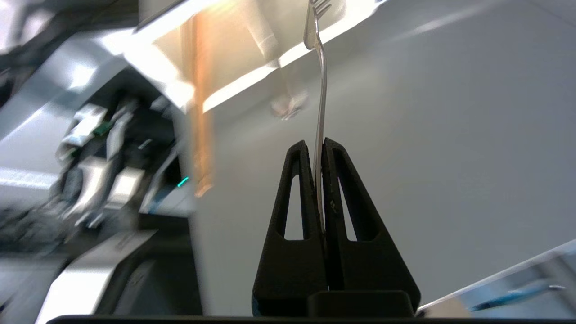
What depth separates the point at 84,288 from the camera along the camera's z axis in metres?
0.337

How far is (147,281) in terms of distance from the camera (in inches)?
14.63

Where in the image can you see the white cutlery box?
[234, 59]

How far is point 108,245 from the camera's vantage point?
1.185ft

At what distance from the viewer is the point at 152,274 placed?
0.374 metres

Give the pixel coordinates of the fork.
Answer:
(321, 103)
